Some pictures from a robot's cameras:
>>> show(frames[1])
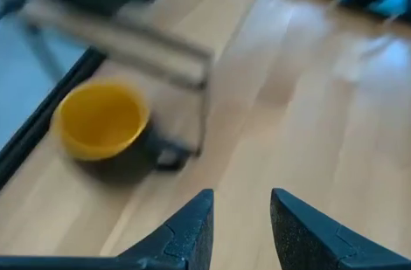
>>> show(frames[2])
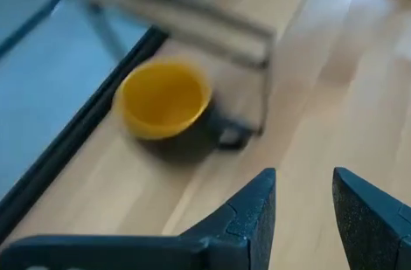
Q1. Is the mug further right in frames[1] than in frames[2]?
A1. No.

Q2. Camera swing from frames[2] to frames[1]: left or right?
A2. Right.

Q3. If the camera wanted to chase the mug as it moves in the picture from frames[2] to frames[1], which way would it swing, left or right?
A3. Left.

